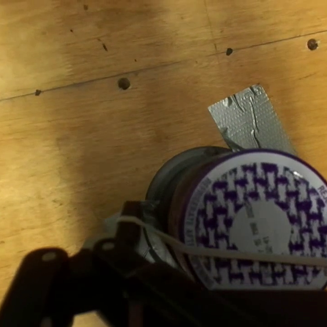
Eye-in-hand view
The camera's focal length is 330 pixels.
the spot at pixel x=286, y=31 z-depth = 27.6 cm
distance from camera to the spot at pixel x=6, y=45 = 27.1 cm
the spot at pixel x=71, y=270 depth (from camera) = 10.9 cm
foreground pick, the spot at pixel x=286, y=115 vs the spot at pixel x=265, y=154 = the spot at pixel x=265, y=154
lens-to-spot at pixel x=298, y=136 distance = 27.2 cm
estimated depth of the spot at pixel x=322, y=172 = 27.1 cm
